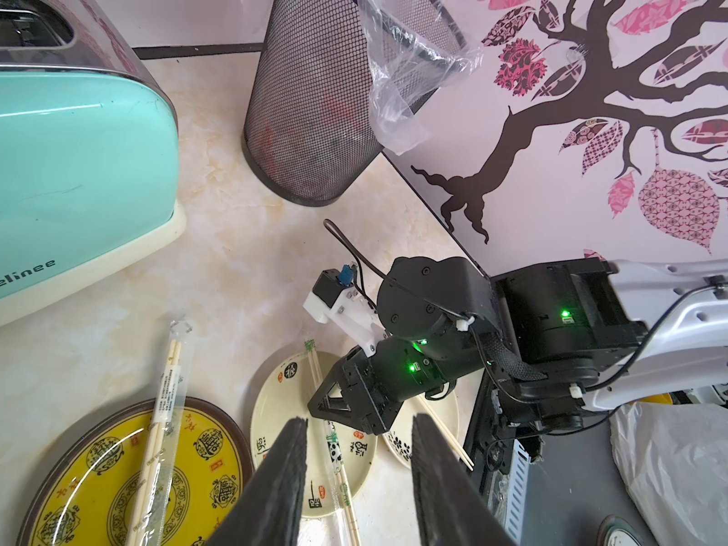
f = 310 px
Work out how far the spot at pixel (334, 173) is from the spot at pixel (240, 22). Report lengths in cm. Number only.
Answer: 37.6
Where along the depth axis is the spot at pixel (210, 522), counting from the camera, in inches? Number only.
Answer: 10.4
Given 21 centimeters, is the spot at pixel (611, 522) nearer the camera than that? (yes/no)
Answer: No
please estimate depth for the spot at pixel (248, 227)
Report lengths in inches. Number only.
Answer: 16.0
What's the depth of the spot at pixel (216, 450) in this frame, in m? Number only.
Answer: 0.286
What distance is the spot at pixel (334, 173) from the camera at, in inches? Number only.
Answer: 17.0
